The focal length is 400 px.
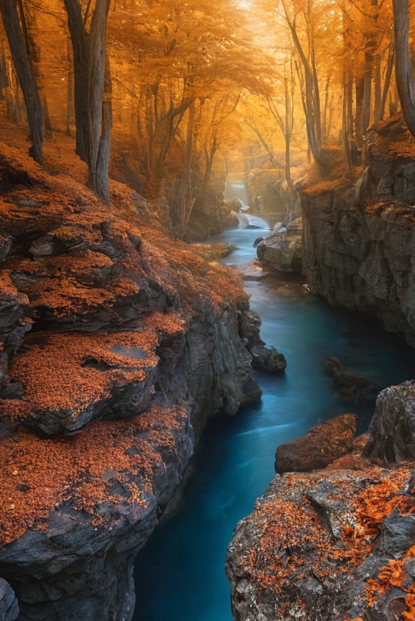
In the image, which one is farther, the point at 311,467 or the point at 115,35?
the point at 115,35

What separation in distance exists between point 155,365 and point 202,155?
87.7 ft

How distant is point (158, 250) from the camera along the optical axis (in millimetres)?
12023

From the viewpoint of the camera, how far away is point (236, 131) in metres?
26.9

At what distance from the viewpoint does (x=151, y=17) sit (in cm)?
1438

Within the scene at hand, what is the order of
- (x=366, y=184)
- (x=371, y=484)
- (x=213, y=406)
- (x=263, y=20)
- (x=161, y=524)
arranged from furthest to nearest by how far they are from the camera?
(x=263, y=20) → (x=366, y=184) → (x=213, y=406) → (x=161, y=524) → (x=371, y=484)

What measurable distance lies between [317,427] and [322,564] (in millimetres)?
7378

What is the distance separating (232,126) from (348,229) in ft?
36.7

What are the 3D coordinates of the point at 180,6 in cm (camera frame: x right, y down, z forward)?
(-83, -987, 1454)

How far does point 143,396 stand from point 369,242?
14812 mm

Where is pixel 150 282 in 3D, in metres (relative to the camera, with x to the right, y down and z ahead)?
(-1.29, -0.59, 9.46)

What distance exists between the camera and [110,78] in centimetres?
1251

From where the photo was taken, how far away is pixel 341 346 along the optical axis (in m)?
18.4

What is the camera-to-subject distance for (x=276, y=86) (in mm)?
28273

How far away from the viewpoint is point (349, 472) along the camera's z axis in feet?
20.5

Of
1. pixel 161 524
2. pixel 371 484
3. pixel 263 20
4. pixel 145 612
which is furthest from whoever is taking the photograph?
pixel 263 20

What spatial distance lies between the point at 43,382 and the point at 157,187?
50.4 feet

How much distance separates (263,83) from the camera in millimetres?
15767

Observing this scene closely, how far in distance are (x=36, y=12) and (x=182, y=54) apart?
21.5 feet

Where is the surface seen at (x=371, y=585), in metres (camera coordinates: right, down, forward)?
(1.69, 2.84, 3.75)

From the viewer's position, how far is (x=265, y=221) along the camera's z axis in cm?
4625

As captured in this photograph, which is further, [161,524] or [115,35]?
[115,35]

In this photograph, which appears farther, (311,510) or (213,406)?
(213,406)
